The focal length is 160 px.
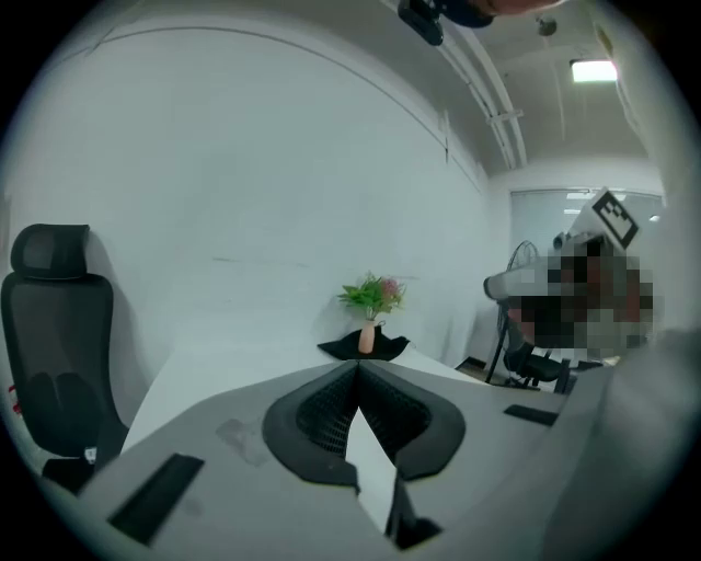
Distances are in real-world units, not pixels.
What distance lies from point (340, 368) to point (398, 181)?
3.040ft

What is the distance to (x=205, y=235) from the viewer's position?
1.247 feet

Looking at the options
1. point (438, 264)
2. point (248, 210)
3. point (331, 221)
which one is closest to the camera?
point (248, 210)

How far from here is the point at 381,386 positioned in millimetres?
78

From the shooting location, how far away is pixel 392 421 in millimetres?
69

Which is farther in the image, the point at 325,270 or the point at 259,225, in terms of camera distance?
the point at 325,270

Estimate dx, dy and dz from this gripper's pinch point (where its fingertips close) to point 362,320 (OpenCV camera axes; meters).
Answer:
(0.029, 0.134, 0.642)

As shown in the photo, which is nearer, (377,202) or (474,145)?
(377,202)

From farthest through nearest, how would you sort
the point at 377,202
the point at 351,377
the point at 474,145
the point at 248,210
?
the point at 474,145 > the point at 377,202 > the point at 248,210 > the point at 351,377

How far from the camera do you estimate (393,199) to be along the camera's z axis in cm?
77.6

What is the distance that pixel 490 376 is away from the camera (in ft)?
3.190

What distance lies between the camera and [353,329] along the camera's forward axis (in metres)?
0.728

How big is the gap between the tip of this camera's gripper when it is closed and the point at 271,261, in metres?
0.498

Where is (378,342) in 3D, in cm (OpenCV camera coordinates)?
(10.8, 27.7, 70.3)

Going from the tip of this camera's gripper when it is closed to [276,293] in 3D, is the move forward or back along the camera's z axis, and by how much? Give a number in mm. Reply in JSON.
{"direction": "forward", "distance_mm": 418}

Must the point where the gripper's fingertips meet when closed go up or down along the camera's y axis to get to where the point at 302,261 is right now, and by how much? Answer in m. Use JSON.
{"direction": "up", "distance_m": 0.120}

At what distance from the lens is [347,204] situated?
638 millimetres

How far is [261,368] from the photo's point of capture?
0.418m

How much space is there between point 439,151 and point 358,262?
3.781 feet

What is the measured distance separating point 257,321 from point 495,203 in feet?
9.168

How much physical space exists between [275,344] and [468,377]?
69.3 cm

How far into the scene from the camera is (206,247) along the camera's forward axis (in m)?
0.387

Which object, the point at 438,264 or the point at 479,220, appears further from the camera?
the point at 479,220

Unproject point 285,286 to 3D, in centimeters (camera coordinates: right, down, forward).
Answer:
(-23.6, 2.2, 54.2)

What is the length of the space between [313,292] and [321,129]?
654 mm

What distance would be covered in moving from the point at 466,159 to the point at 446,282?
1.356m

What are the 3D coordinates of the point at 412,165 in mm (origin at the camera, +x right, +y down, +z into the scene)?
(343, -674, 831)
